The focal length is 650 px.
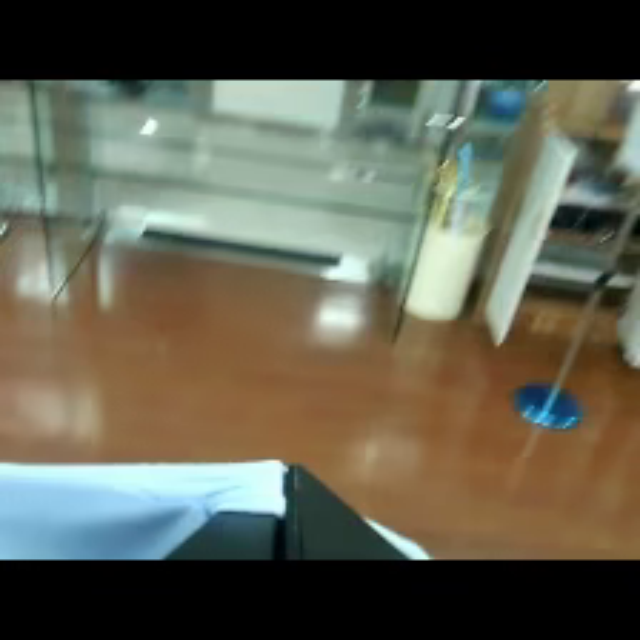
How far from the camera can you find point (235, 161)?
1.400 metres

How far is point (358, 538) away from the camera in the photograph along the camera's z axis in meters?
0.141

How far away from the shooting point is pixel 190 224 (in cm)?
149.6

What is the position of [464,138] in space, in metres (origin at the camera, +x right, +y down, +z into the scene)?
(0.327, -0.382, 1.152)

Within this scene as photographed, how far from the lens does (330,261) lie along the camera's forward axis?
4.863 feet

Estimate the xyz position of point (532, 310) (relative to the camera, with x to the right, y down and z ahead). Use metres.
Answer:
(0.513, -0.093, 1.319)

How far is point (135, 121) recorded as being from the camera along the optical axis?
1370 millimetres

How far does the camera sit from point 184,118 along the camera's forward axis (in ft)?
4.454

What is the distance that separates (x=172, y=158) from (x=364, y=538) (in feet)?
4.500

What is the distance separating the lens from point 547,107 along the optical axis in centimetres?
109.5

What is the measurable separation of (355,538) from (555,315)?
1299 mm

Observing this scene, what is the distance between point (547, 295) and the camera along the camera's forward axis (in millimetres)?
1332

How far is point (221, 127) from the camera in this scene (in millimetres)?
1361

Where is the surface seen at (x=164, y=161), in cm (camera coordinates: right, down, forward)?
(-24.5, -42.1, 141.5)
